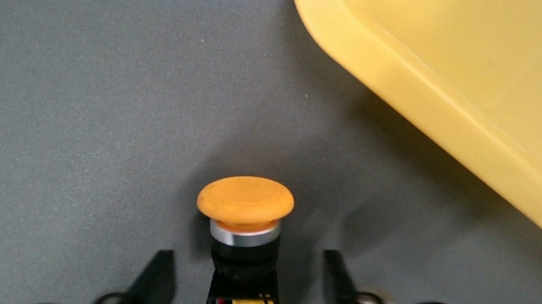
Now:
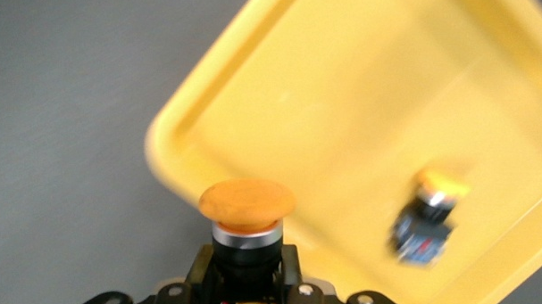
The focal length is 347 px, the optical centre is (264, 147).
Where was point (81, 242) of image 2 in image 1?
[133, 220]
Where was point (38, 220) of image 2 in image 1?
[55, 180]
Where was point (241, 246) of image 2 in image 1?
moved
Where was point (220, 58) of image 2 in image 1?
out of view
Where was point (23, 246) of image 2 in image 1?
[29, 232]
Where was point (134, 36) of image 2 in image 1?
out of view
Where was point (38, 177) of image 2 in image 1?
[54, 93]
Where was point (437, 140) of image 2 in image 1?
out of view
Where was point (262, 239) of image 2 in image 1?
moved
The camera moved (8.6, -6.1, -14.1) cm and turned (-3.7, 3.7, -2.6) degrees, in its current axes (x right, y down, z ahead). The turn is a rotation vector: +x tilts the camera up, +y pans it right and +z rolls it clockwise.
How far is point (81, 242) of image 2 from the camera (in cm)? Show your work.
In image 1: (133, 220)
Lens distortion: small
Without the rotation = (133, 220) rotated by (3.7, -3.7, 2.6) degrees = (106, 192)
Shift in y = 192 - 242 = -50 px
Pixels from centre = 192 - 147 = 45 px
Depth = (focal length * move down - pixels from centre * move ahead) / shift = (347 * (-6.1) - 45 * (-14.1)) / (-50) = (-2116.7 - (-634.5)) / (-50) = -1482.2 / (-50) = 29.6 cm
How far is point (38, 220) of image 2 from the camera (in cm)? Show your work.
In image 1: (55, 180)
Lens distortion: small
Without the rotation = (55, 180) rotated by (3.7, -3.7, 2.6) degrees = (23, 148)
Shift in y = 148 - 220 = -72 px
Pixels from centre = 148 - 147 = 1 px
Depth = (focal length * move down - pixels from centre * move ahead) / shift = (347 * (-6.1) - 1 * (-14.1)) / (-72) = (-2116.7 - (-14.1)) / (-72) = -2102.6 / (-72) = 29.2 cm
